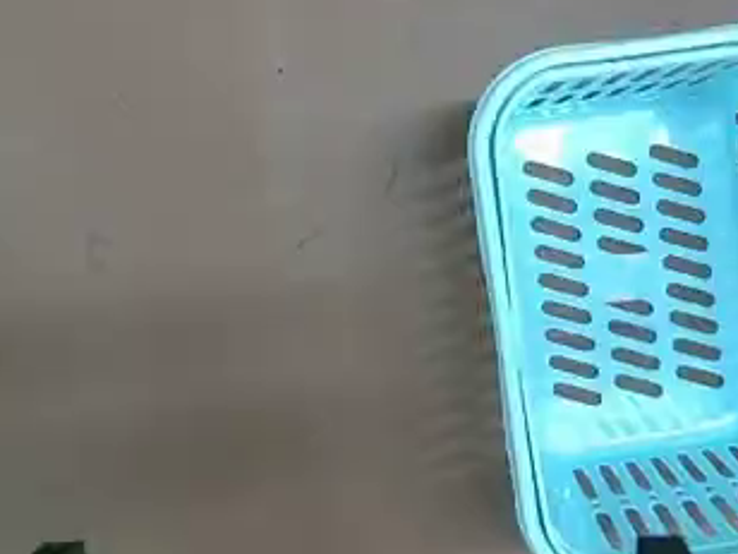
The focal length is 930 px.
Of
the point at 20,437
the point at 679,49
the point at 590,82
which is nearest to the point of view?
the point at 679,49

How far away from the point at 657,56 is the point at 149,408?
383mm

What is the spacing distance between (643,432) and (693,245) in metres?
0.13

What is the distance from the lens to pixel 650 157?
58.0 cm

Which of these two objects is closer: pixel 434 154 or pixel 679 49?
pixel 679 49

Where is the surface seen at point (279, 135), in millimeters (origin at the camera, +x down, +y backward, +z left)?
(-90, -590, 56)

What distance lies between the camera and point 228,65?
23.06 inches

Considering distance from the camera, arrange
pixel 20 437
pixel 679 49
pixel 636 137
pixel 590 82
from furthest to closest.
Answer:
pixel 20 437
pixel 636 137
pixel 590 82
pixel 679 49

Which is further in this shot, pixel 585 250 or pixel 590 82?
pixel 585 250

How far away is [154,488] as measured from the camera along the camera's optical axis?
62.0 centimetres

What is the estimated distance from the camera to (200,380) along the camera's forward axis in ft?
2.00

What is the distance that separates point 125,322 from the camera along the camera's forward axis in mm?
607

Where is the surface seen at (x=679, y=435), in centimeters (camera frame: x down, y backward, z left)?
(10.4, -60.6, -20.5)

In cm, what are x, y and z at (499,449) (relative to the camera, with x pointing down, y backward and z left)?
(11.2, -60.9, -8.6)

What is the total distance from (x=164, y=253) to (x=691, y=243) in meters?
0.34

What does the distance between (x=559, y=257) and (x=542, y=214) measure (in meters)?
0.03

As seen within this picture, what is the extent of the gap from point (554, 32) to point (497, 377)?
0.23 m

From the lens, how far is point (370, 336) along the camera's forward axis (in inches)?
23.75

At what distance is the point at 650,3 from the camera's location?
22.51 inches

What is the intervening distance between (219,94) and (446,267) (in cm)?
18.1

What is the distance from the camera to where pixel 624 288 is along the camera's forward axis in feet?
1.94

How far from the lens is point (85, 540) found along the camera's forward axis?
2.051ft
